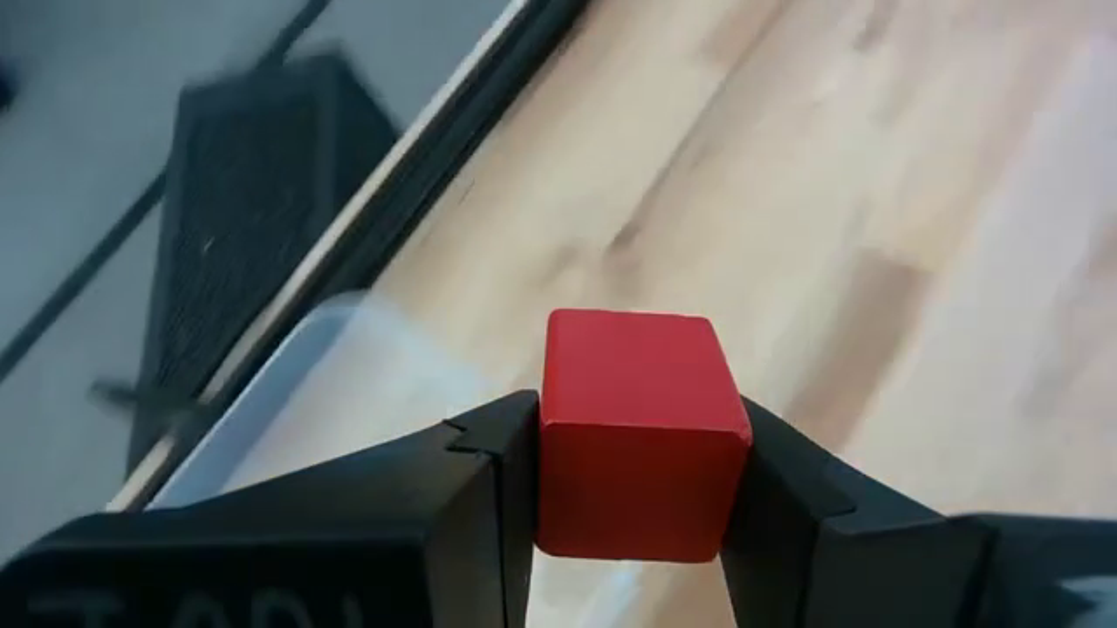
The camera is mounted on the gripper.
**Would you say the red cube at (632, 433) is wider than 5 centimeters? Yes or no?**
No.

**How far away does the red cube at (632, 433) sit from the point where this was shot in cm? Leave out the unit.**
7.9

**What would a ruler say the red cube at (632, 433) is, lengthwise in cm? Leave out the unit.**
4.3

